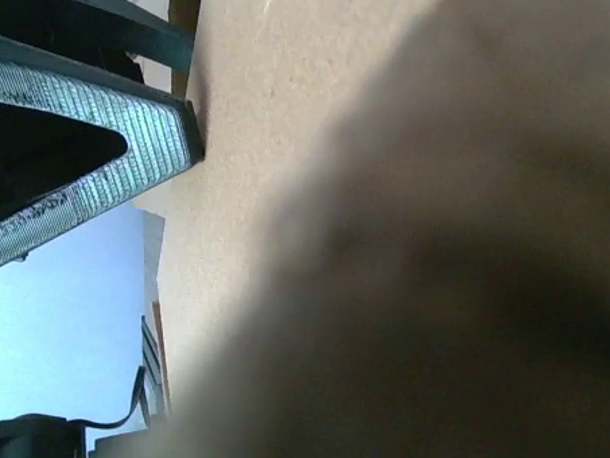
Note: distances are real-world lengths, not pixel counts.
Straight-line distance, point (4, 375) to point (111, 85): 68cm.
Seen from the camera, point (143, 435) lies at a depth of 43cm.
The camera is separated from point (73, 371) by 70cm.
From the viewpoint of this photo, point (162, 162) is 13cm away.
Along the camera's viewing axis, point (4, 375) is 67cm out.
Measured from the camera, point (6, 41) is 12cm away.
